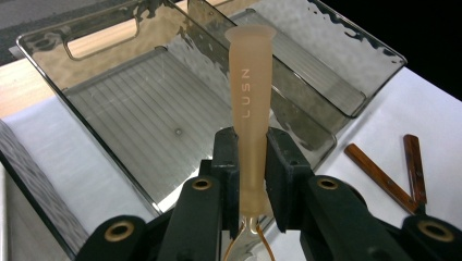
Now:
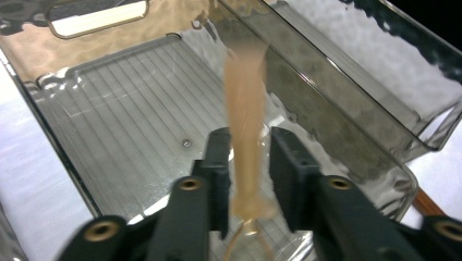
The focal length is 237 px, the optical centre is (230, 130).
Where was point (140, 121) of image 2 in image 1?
[141, 118]
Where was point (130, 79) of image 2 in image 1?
[130, 87]
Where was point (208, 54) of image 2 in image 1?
[190, 61]
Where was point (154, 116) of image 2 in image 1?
[151, 113]
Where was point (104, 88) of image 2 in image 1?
[110, 95]
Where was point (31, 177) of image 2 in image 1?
[66, 164]
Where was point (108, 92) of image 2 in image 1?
[113, 98]
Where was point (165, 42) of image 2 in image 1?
[154, 54]
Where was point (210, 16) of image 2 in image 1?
[187, 31]
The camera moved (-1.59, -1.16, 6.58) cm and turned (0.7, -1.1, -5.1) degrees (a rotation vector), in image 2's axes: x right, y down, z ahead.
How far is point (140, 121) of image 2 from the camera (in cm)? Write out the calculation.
Same point in image 1: (141, 118)
Lens distortion: small
Without the rotation = (141, 118) rotated by (-0.7, 1.1, 5.1) degrees = (147, 113)
Disparity in y = 113 − 121 = -8 px, too small to triangulate
Depth by eye ≈ 20.8 cm
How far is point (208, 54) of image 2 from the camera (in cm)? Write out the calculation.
Same point in image 1: (190, 61)
Lens distortion: small
Without the rotation = (190, 61) rotated by (-0.7, 1.1, 5.1) degrees = (201, 61)
Disparity in x = 201 − 208 = -7 px, too small to triangulate
Depth by eye ≈ 25.5 cm
